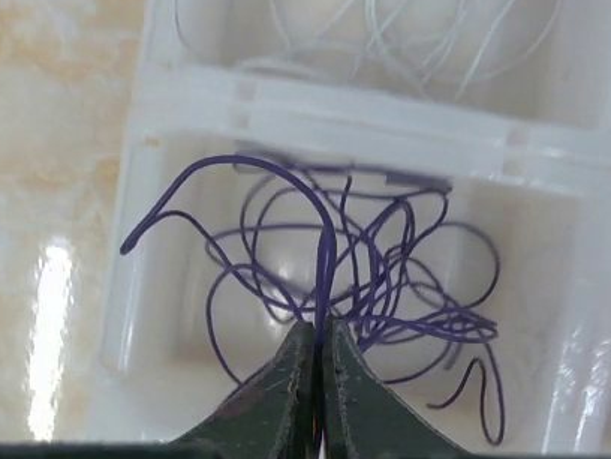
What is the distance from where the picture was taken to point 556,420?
0.610ft

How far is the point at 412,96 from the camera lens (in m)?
0.262

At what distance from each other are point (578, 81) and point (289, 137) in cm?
10.1

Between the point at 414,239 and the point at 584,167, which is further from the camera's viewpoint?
the point at 414,239

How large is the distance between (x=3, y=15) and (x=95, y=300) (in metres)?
0.139

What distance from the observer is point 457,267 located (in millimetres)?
262

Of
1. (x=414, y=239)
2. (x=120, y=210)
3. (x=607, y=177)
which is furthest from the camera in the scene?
(x=414, y=239)

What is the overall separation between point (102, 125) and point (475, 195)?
0.174 metres

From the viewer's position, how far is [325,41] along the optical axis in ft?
0.873

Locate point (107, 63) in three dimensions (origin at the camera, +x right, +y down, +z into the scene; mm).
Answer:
(-91, -76, 277)

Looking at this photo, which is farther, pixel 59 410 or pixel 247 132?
pixel 59 410

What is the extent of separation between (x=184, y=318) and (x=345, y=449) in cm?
20.8

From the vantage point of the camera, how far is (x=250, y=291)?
269mm

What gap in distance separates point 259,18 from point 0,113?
129mm

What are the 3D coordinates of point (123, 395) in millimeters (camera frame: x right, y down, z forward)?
(-71, 64, 229)

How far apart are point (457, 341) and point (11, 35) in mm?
249

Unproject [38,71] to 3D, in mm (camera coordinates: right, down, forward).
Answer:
(-124, -73, 280)

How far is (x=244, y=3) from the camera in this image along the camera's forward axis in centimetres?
26.7

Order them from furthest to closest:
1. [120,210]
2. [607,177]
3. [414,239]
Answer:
1. [414,239]
2. [120,210]
3. [607,177]

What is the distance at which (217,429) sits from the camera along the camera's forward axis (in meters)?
0.080

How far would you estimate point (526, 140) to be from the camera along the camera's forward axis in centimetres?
18.5

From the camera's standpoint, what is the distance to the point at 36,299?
0.926ft

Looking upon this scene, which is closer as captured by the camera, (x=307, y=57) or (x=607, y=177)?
(x=607, y=177)
